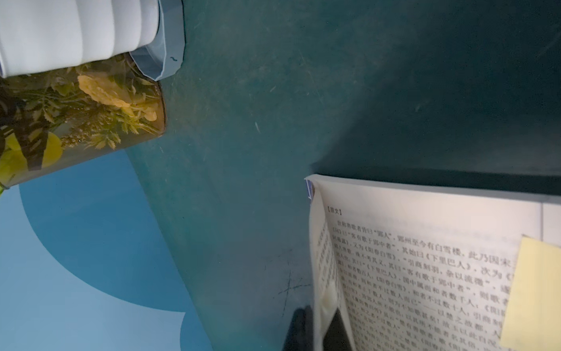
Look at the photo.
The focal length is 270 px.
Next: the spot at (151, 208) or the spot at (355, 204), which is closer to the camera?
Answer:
the spot at (355, 204)
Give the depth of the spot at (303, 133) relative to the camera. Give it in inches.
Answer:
roughly 6.8 in
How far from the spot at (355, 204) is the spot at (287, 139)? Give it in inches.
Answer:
roughly 2.6 in
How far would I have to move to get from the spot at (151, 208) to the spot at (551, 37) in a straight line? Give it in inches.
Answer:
roughly 28.0 in
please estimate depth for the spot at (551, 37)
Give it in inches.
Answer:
roughly 3.0 in
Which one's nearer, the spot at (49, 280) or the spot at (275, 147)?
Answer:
the spot at (275, 147)
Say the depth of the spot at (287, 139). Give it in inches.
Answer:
roughly 7.4 in
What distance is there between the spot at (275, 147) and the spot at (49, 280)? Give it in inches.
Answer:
roughly 26.4 in
